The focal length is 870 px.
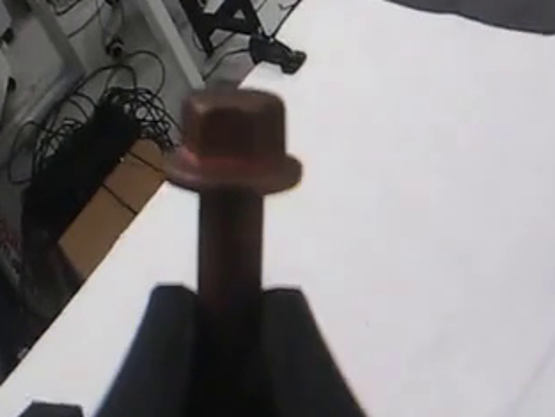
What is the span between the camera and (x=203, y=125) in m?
0.107

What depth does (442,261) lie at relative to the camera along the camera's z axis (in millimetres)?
480

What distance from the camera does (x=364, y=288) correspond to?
1.628 feet

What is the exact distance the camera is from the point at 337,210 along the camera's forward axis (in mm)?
542

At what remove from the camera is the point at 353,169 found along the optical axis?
555 millimetres

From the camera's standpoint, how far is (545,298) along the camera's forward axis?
1.425 feet

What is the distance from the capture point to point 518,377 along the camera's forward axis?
41.7 centimetres

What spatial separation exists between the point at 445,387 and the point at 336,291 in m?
0.093

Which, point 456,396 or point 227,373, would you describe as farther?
point 456,396

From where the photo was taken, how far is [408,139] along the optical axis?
54.5cm

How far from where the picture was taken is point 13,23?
2.218 m

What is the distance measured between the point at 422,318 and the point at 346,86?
0.651 ft

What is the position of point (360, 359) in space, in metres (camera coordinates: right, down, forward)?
(0.043, 0.076, 0.470)

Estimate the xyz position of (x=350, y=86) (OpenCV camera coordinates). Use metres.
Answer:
(0.050, -0.084, 0.602)

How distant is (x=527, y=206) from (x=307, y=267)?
131 millimetres

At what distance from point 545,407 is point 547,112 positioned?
176mm

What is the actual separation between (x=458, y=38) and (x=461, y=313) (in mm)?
203

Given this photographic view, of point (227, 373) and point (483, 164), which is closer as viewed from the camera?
point (227, 373)

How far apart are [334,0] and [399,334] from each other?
0.301 m

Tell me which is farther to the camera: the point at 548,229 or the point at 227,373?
the point at 548,229

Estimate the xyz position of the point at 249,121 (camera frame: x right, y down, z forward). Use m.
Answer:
(-0.003, -0.011, 0.106)
